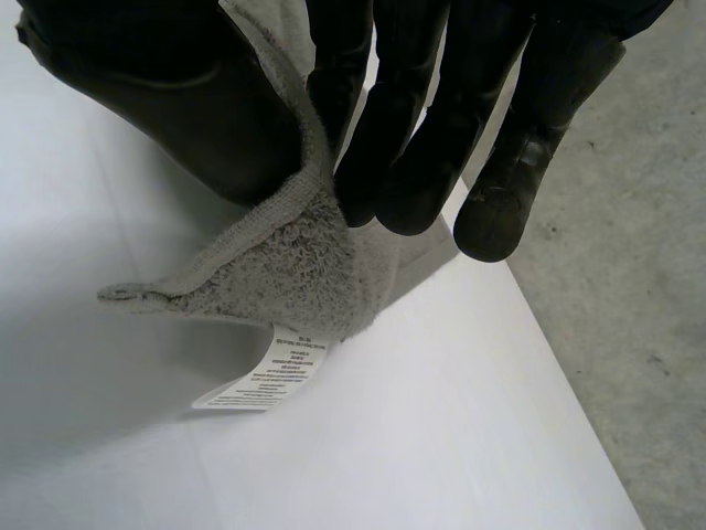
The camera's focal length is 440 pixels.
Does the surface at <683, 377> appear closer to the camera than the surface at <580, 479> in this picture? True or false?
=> False.
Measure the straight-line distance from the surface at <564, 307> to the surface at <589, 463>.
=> 19.5 cm.
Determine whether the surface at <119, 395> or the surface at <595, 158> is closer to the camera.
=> The surface at <119, 395>.
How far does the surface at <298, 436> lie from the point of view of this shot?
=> 20.6 cm.
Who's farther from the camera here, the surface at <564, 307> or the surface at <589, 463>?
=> The surface at <564, 307>.
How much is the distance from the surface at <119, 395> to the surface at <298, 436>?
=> 8.4 cm.
